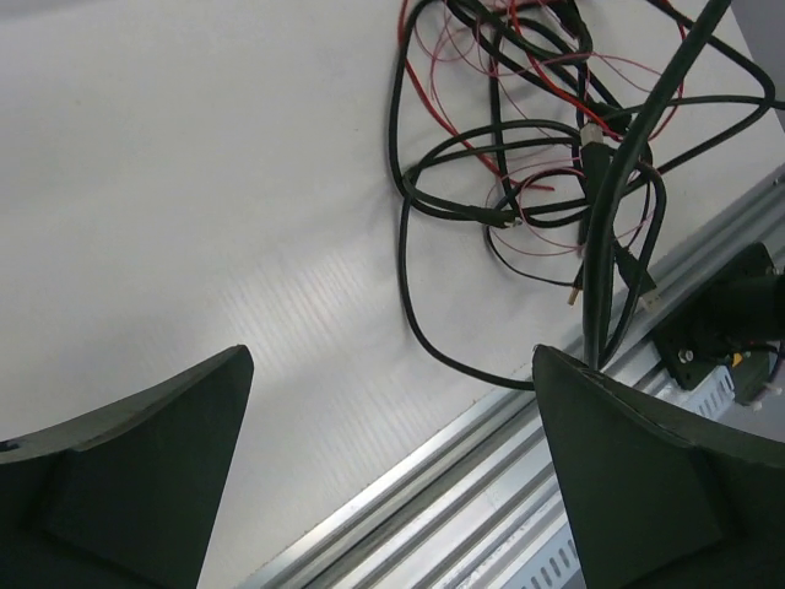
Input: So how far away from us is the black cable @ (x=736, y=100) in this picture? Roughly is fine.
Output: About 501 mm.
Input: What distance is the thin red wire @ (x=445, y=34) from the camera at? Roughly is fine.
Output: About 390 mm.
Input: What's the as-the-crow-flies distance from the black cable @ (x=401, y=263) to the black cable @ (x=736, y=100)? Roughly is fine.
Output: About 444 mm.
